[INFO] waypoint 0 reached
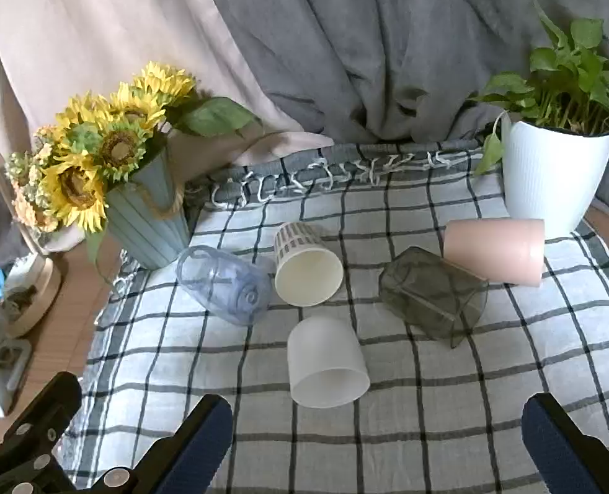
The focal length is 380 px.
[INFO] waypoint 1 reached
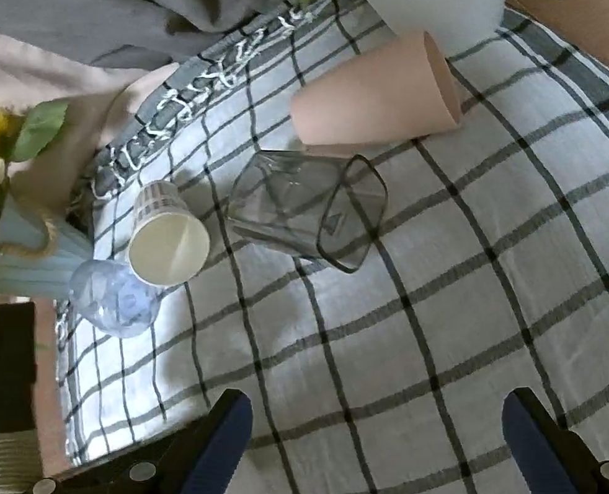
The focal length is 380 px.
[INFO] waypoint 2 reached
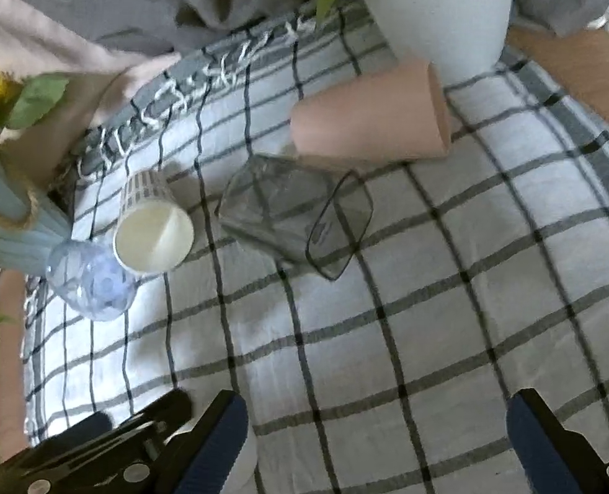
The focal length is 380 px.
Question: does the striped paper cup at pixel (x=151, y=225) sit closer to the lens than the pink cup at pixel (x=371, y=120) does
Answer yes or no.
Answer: No

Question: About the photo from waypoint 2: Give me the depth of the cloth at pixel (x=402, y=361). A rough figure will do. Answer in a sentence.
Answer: From the lens, the cloth at pixel (x=402, y=361) is about 221 millimeters away.

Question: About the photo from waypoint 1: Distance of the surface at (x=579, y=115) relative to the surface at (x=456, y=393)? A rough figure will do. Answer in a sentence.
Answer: A straight line from the surface at (x=456, y=393) to the surface at (x=579, y=115) would be 204 millimeters long.

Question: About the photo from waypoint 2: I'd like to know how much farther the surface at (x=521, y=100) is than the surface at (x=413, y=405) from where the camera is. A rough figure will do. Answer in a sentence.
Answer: From the viewpoint, the surface at (x=521, y=100) is farther than the surface at (x=413, y=405) by approximately 59 millimeters.

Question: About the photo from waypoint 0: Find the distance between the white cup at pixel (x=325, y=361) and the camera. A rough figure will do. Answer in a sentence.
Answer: By my estimate, the white cup at pixel (x=325, y=361) is 298 millimeters from the camera.

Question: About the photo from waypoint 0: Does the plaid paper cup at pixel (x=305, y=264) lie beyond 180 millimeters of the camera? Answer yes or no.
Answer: Yes

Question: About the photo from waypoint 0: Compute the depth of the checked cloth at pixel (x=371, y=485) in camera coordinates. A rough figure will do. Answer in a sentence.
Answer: The scene depth at the checked cloth at pixel (x=371, y=485) is 264 millimeters.

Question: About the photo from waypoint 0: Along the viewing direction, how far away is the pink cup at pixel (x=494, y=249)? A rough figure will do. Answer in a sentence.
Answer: The distance from the camera to the pink cup at pixel (x=494, y=249) is 347 millimeters.

